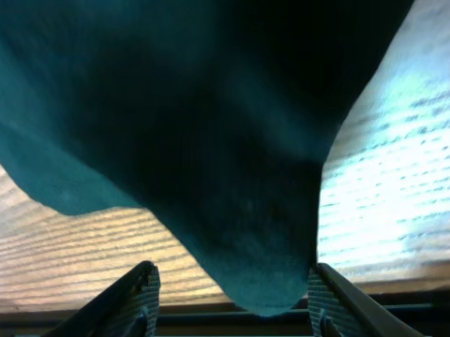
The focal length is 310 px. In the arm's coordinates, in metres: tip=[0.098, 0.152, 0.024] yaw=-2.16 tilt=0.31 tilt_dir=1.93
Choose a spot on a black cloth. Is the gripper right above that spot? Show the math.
Black cloth: at (163, 106)
Where the gripper would land: (249, 199)
Error right in the image: about -0.024 m
Error up in the image: about 0.045 m
Image right, in the arm's axes = (cos(yaw), sin(yaw)) = (cos(-2.16), sin(-2.16)) = (-0.556, -0.831)
Image up, in the arm's axes = (-sin(yaw), cos(yaw)) = (0.831, -0.556)
Move = error right * image right + error up * image up = -0.024 * (-0.556, -0.831) + 0.045 * (0.831, -0.556) = (0.051, -0.005) m
Goal = tip + move = (0.098, 0.152) + (0.051, -0.005) = (0.149, 0.147) m
Length of the move = sqrt(0.051^2 + (-0.005)^2) = 0.051 m
Lined up (within 0.02 m)? 0.051 >= 0.02, so no
